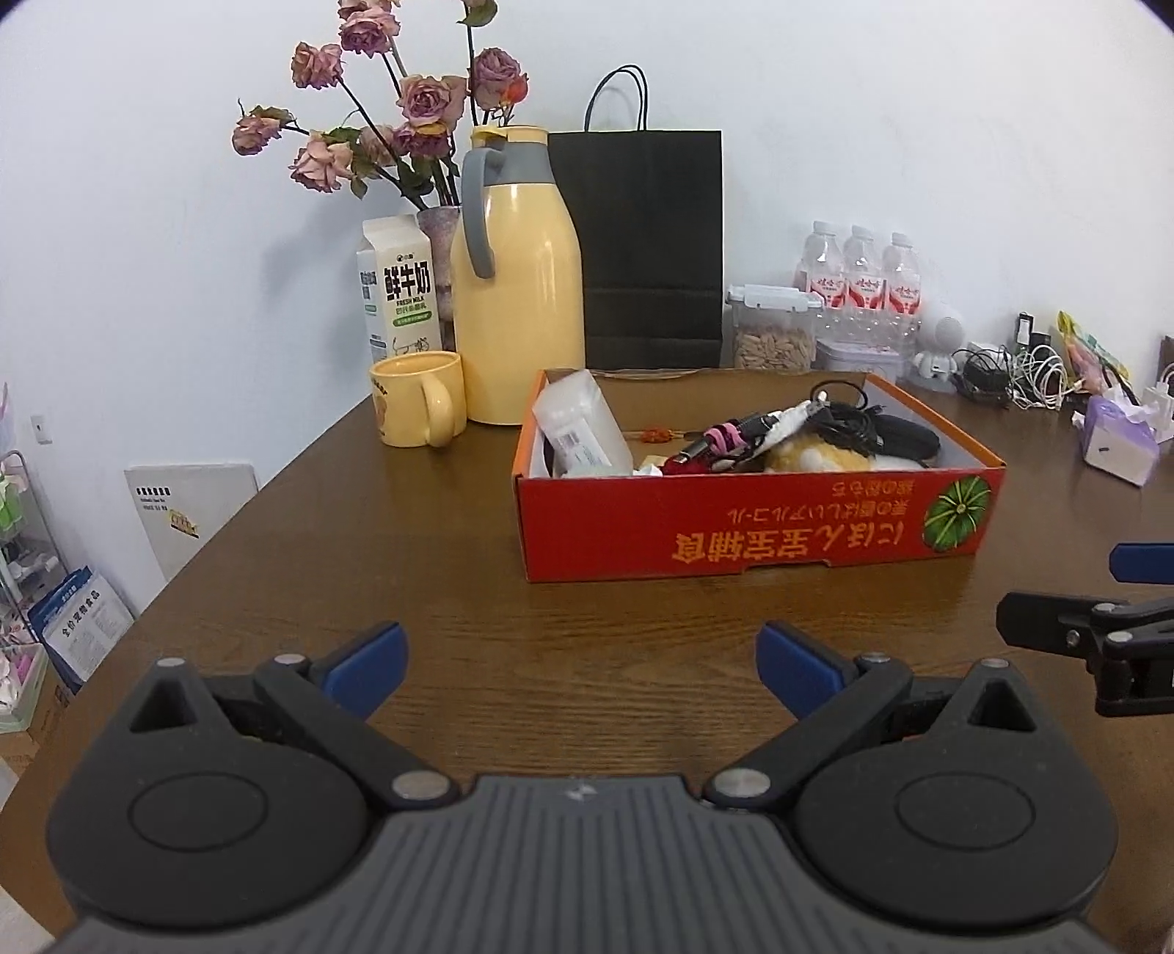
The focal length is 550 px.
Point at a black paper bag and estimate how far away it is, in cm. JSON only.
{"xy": [642, 194], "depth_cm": 58.5}
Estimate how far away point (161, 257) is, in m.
0.730
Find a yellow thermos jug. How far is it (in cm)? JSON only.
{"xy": [515, 243], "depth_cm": 48.7}
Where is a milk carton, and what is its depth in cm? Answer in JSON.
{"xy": [397, 282], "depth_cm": 58.1}
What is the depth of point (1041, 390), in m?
0.641
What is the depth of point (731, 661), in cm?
26.5
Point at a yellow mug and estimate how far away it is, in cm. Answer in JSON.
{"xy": [417, 392], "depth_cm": 50.1}
